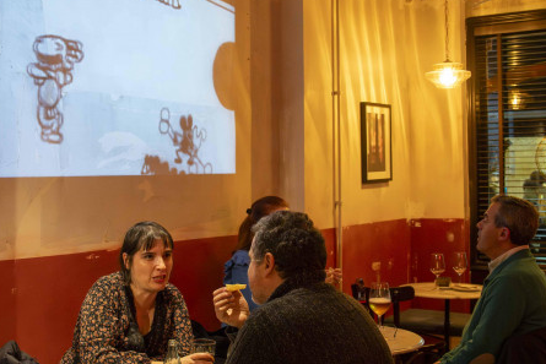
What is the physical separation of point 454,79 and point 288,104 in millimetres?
1595

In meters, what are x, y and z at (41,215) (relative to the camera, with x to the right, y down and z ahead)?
(-1.09, 0.16, 3.44)

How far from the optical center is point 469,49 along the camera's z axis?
23.8 feet

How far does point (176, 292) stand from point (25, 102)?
1.12 meters

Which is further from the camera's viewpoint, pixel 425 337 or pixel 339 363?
pixel 425 337

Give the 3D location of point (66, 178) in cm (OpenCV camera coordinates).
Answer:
(-101, -2, 358)

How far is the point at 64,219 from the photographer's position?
11.7 feet

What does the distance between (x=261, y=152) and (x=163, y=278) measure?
222 centimetres

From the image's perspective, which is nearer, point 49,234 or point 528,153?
point 49,234

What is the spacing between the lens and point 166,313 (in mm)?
3150

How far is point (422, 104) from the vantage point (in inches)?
282

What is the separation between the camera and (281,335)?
6.51ft

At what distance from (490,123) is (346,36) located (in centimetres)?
203

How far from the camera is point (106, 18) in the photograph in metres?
3.80

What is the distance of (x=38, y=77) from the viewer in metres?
3.43

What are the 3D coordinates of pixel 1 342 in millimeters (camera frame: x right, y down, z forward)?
(-1186, 704, 3201)

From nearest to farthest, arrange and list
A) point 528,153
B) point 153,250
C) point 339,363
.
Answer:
point 339,363 < point 153,250 < point 528,153

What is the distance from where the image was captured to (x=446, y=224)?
23.4 ft

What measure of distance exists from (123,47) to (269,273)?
2095 mm

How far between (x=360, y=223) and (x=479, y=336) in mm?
2998

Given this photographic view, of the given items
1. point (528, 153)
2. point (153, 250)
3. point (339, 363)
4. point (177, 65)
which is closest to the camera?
point (339, 363)

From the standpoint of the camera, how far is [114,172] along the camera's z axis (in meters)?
3.87

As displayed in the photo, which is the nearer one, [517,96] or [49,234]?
[49,234]
